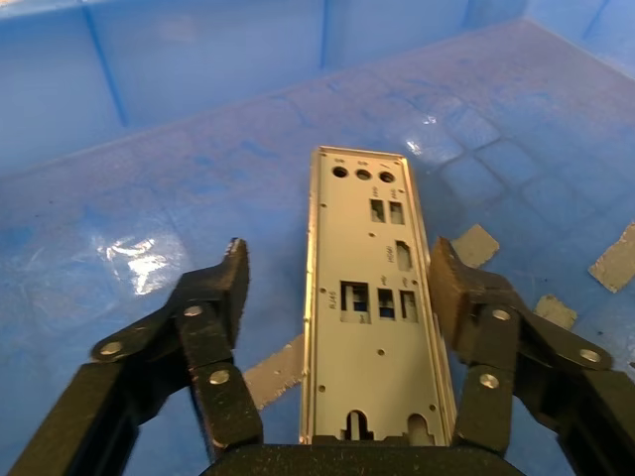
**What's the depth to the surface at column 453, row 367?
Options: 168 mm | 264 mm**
168 mm

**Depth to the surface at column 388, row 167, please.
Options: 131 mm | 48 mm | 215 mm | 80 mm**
215 mm

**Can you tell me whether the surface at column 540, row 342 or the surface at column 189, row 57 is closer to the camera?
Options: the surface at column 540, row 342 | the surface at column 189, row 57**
the surface at column 540, row 342

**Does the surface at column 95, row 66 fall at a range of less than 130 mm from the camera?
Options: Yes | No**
No

